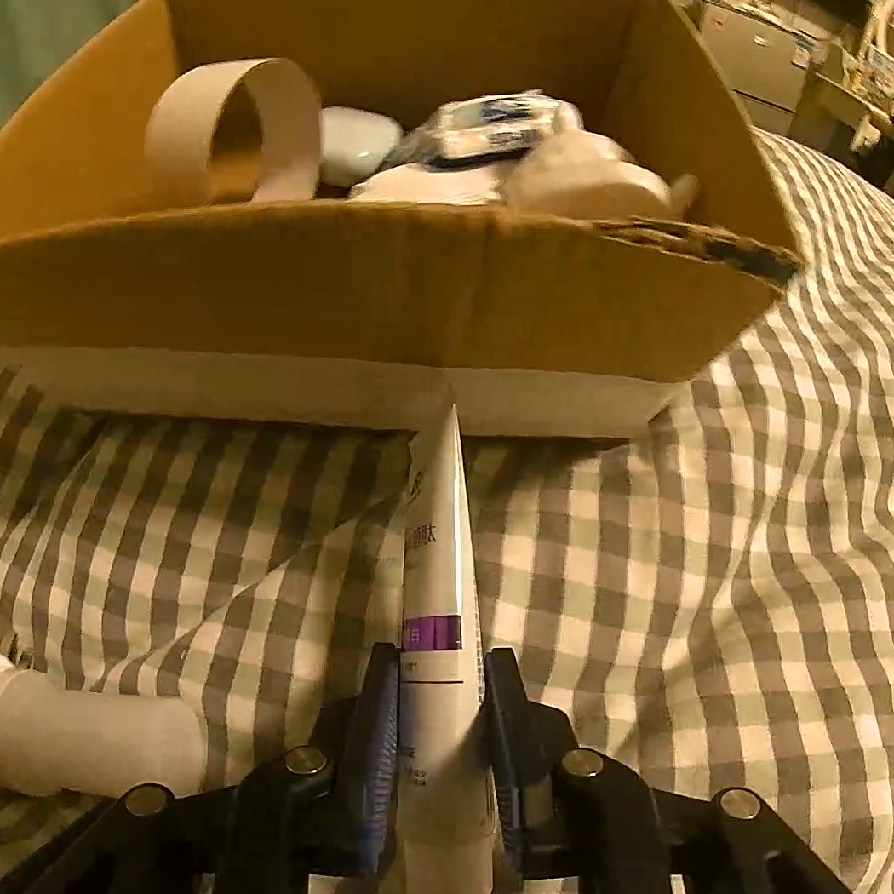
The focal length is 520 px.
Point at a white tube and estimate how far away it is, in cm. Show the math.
Location: (444, 812)
Edge pixels: (402, 656), (480, 656)
Size in the image = 480 - 402 = 78 px
True size ≈ 1.5 cm
Depth = focal length × true size / size in the image = 520 × 1.5 / 78 = 10.0 cm
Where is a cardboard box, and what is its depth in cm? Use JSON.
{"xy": [317, 309], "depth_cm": 9.2}
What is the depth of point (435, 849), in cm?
9.1
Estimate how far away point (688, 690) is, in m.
0.120
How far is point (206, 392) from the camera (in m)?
0.128
